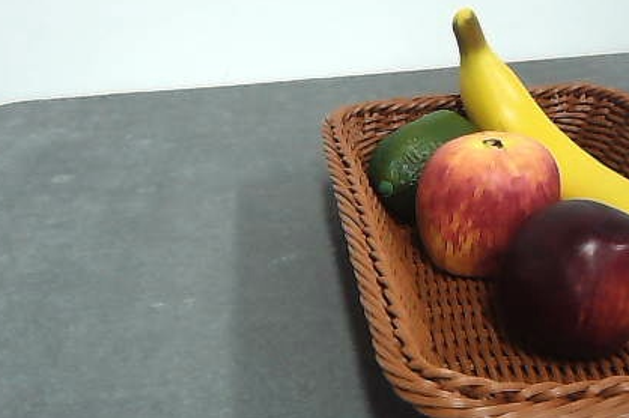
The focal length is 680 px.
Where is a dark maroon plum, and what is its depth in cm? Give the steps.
Position in the image: (580, 277)
Edges: (539, 353), (612, 207)
Apparent size = √((612 − 539)² + (353 − 207)²) = 163 px
Actual size ≈ 6.7 cm
Distance = focal length × actual size / apparent size = 680 × 6.7 / 163 = 28.0 cm
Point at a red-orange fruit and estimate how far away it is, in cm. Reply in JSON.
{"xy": [486, 197], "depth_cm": 31.8}
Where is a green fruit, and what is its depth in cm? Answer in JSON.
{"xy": [411, 160], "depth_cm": 38.3}
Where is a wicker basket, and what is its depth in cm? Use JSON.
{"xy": [494, 394], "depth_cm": 21.4}
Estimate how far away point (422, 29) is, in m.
0.695
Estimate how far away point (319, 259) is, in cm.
40.2
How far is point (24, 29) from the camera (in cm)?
66.2
